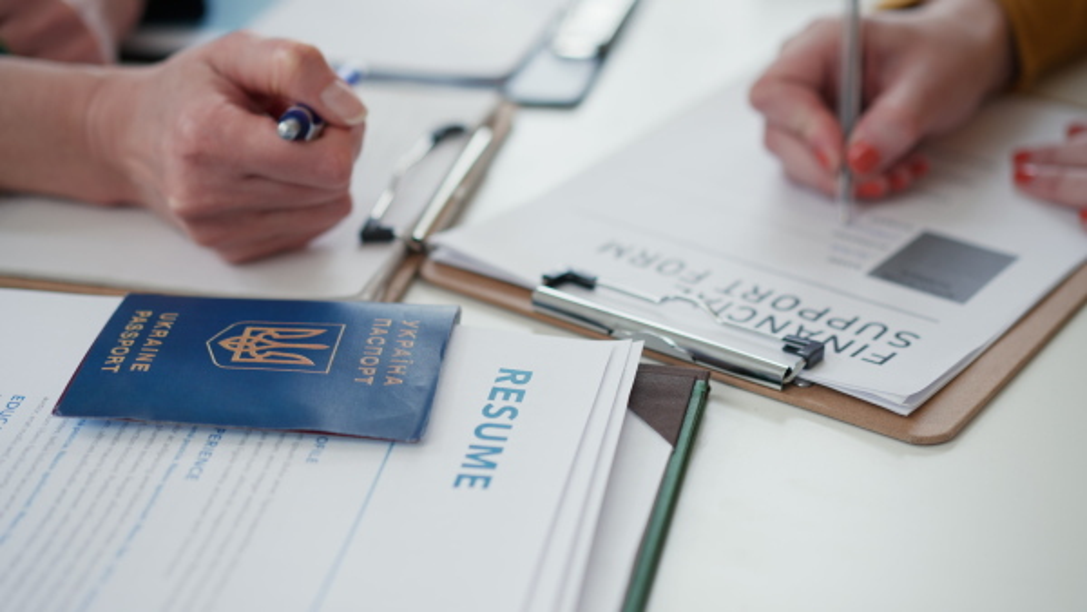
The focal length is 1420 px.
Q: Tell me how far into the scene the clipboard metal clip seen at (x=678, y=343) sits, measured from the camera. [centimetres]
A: 51.0 cm
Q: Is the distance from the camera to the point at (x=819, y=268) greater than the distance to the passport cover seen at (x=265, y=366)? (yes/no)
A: Yes
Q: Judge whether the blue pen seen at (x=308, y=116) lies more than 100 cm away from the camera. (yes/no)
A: No
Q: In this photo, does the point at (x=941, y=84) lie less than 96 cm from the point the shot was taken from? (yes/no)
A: Yes
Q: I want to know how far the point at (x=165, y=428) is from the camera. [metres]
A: 0.473 m
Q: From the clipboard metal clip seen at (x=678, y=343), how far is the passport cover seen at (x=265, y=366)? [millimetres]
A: 146 mm
